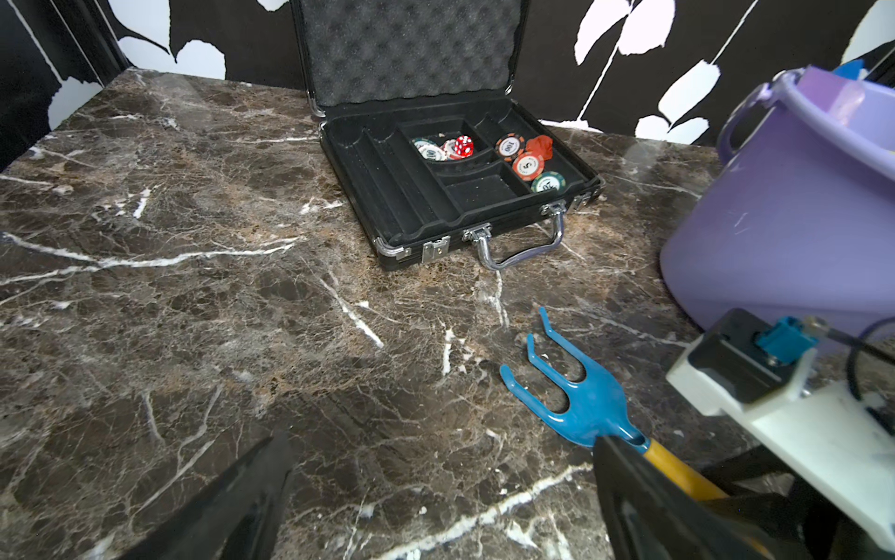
Query: For 'the gripper does not have the blue rake at pixel (595, 416) on its ___ side' to be accurate in the camera view, which word goes in the blank, right or left?
Result: left
Query: If this photo were printed as a transparency, would the lilac bucket at pixel (781, 246) appear on the left or right when viewed face-down?
Result: left
Query: If you had to point to where the lilac bucket at pixel (781, 246) isn't, would you point left or right of centre?
Result: left
